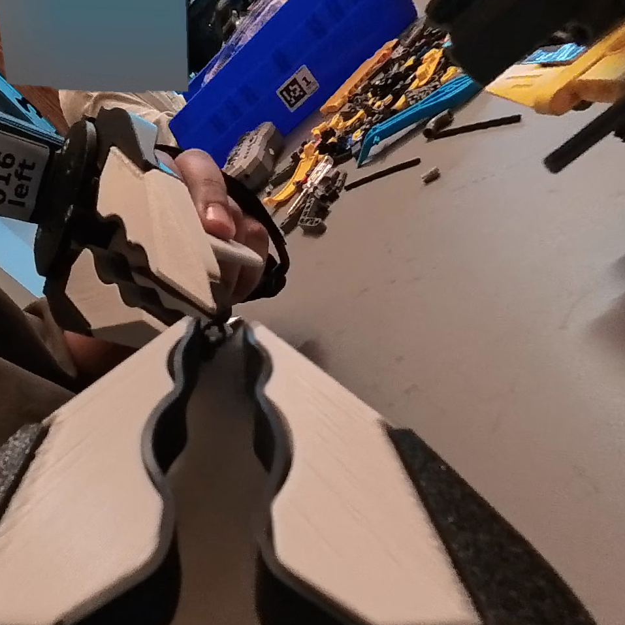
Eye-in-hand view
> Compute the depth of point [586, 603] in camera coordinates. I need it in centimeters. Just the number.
13.6
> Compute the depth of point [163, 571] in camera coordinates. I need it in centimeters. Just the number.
6.5
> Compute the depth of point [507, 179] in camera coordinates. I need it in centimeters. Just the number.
29.5
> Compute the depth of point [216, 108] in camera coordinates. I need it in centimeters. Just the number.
61.6
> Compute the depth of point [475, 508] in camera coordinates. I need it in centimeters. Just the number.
8.1
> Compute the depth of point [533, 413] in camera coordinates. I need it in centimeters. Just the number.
18.6
